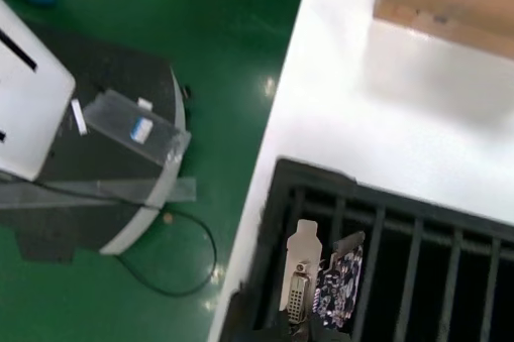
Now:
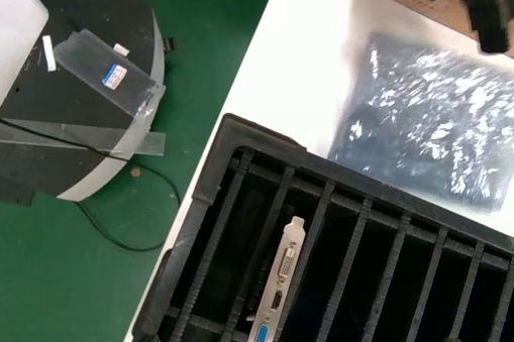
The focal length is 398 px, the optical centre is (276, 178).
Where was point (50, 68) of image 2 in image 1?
[82, 130]
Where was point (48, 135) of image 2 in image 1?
[86, 194]
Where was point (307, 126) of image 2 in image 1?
[342, 156]
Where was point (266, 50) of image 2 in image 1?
[293, 90]
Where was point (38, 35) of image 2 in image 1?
[68, 101]
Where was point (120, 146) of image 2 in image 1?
[153, 196]
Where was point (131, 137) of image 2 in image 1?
[163, 186]
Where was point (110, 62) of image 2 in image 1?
[136, 117]
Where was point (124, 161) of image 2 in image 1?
[157, 210]
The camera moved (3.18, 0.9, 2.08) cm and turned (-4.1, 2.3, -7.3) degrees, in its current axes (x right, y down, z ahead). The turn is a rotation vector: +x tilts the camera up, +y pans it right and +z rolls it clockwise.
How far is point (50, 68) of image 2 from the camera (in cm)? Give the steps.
In image 1: (82, 130)
Lens distortion: small
Without the rotation = (82, 130) rotated by (4.1, -2.3, 7.3) degrees = (69, 73)
Parallax in x = 69 - 50 = 19 px
Pixels from centre = 69 - 276 = -207 px
Depth = (focal length * move right - pixels from centre * move ahead) / parallax = (398 * 3.18 - (-207) * 2.08) / 19 = (1265.64 - (-430.56)) / 19 = 1696.2 / 19 = 89.3 cm
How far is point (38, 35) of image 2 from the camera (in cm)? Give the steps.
In image 1: (68, 101)
Lens distortion: small
Without the rotation = (68, 101) rotated by (4.1, -2.3, 7.3) degrees = (57, 41)
Parallax in x = 57 - 38 = 19 px
Pixels from centre = 57 - 276 = -219 px
Depth = (focal length * move right - pixels from centre * move ahead) / parallax = (398 * 3.18 - (-219) * 2.08) / 19 = (1265.64 - (-455.52)) / 19 = 1721.16 / 19 = 90.6 cm
